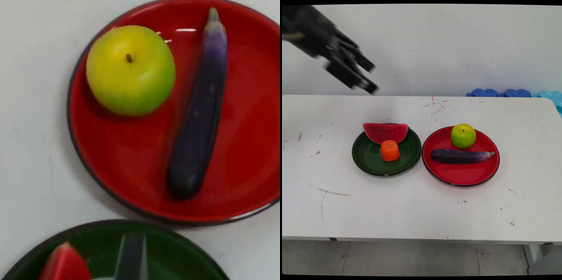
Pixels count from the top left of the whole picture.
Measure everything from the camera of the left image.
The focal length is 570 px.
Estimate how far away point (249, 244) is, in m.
0.50
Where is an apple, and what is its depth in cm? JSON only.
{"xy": [129, 70], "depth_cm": 50.4}
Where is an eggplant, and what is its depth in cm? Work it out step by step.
Location: (199, 112)
Edges: (188, 101), (220, 110)
Apparent size = sqrt((220 - 188)^2 + (110 - 101)^2) = 33 px
True size ≈ 3.0 cm
Distance = focal length * true size / apparent size = 570 * 3.0 / 33 = 51.8 cm
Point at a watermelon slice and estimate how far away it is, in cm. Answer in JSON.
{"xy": [62, 275], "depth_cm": 41.1}
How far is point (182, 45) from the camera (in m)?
0.58
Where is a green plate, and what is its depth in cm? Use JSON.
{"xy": [187, 274], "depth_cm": 47.0}
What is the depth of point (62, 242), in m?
0.47
